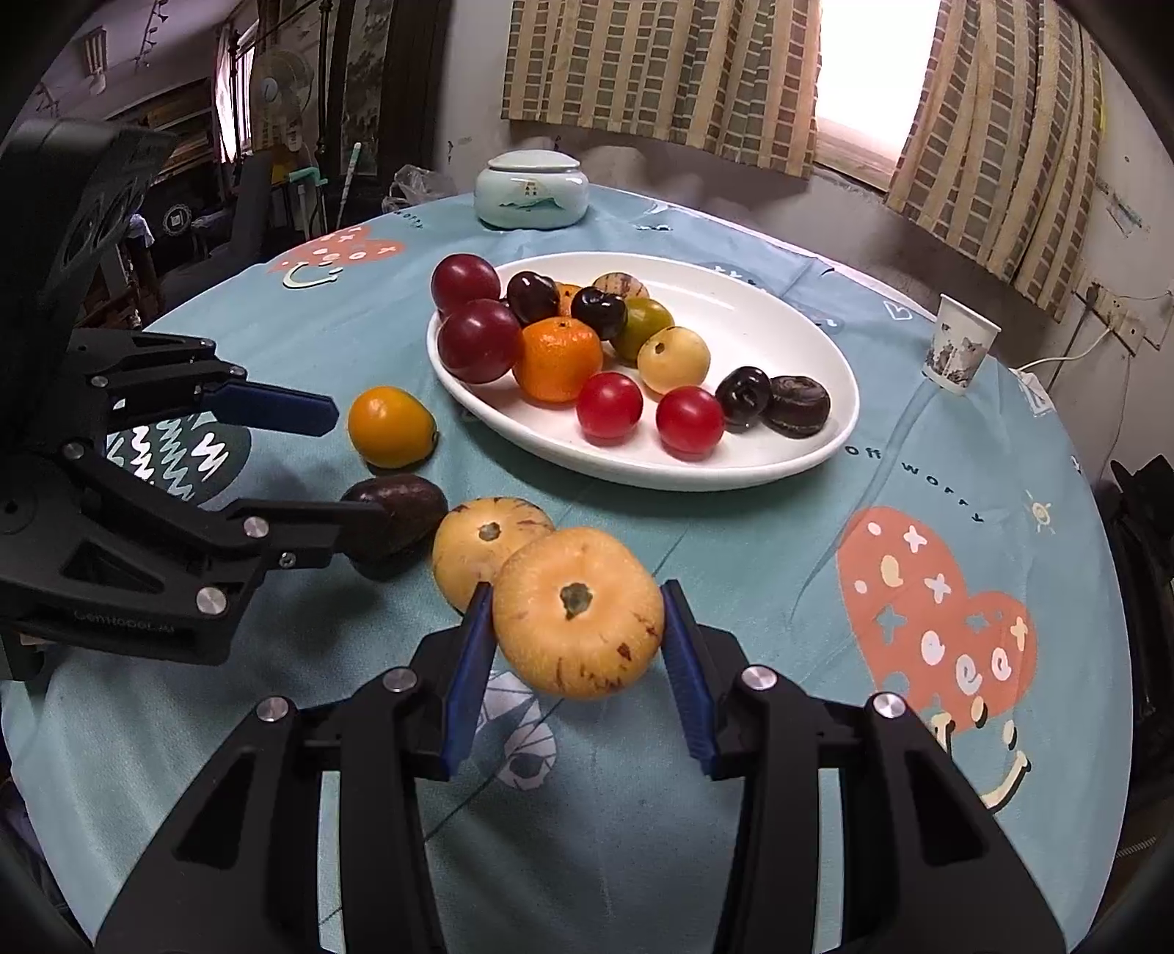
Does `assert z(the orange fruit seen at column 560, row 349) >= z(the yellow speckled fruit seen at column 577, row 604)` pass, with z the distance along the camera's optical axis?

yes

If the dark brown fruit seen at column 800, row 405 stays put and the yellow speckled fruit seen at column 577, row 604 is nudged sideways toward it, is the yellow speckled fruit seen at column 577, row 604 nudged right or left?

right

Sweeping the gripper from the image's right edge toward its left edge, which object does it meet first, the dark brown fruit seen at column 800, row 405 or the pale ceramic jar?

the dark brown fruit

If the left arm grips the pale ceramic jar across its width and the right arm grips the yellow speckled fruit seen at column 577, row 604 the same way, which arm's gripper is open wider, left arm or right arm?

left arm

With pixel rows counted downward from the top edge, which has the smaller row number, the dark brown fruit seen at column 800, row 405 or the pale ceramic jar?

the pale ceramic jar

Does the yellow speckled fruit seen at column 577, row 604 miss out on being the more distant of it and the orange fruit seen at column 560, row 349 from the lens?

yes

